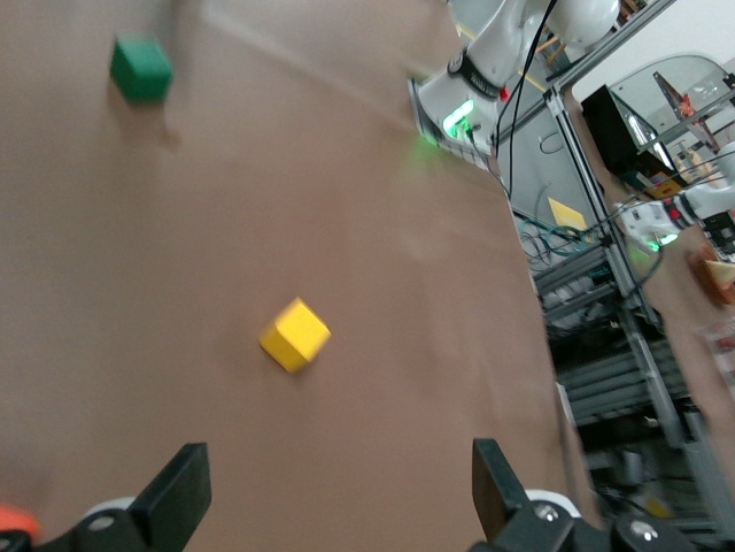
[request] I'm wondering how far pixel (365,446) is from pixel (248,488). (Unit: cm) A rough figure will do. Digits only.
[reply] 15
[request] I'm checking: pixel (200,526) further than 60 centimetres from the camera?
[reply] No
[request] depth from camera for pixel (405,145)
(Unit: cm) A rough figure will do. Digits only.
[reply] 90
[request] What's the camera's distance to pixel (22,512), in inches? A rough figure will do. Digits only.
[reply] 13
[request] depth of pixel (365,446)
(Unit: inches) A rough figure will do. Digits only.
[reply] 21
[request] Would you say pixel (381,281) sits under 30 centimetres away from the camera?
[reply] No
